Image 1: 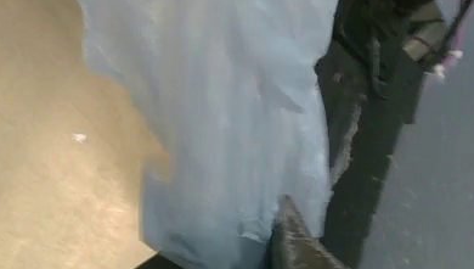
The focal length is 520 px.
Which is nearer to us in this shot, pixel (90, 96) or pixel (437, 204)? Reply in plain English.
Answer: Pixel (90, 96), I think.
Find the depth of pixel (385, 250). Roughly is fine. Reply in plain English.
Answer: Around 40 cm.
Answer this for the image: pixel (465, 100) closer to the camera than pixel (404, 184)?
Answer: no
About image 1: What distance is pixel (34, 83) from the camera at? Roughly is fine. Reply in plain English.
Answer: Pixel (34, 83) sits about 27 cm away.
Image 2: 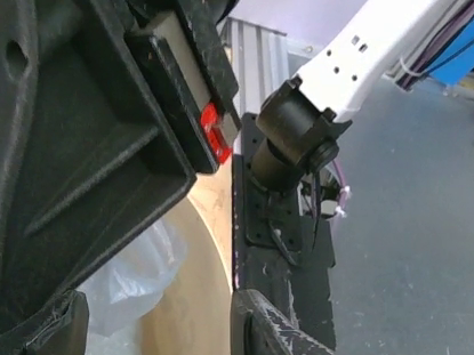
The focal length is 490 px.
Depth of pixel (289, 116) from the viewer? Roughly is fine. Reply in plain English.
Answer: About 50 cm from the camera.
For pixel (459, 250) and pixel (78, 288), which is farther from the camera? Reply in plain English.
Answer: My answer is pixel (459, 250).
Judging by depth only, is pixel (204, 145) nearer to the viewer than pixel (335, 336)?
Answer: yes
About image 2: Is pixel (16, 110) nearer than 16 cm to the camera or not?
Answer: yes
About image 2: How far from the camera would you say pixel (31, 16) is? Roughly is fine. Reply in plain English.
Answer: Its depth is about 11 cm.
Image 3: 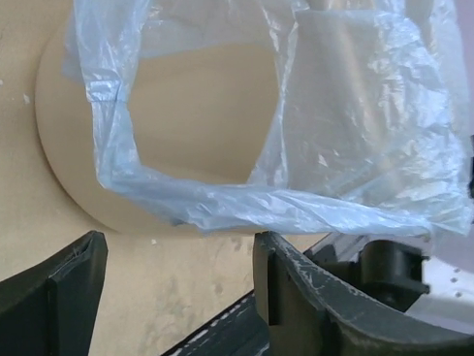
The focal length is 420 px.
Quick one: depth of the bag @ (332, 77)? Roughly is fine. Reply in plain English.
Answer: I'd estimate 16 cm.
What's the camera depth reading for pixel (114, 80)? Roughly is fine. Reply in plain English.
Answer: Estimated at 16 cm.
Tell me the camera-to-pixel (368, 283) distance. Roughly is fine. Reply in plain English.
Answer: Approximately 53 cm.
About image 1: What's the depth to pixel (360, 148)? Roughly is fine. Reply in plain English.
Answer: Around 40 cm.
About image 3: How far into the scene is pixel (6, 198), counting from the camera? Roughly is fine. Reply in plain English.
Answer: The camera is 27 cm from pixel (6, 198).
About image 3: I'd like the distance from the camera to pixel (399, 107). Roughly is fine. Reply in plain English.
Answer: About 16 cm from the camera.
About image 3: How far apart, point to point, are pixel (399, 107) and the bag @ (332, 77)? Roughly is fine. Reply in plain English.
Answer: Around 3 cm.
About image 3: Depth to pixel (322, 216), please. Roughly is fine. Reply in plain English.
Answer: It's about 15 cm away.
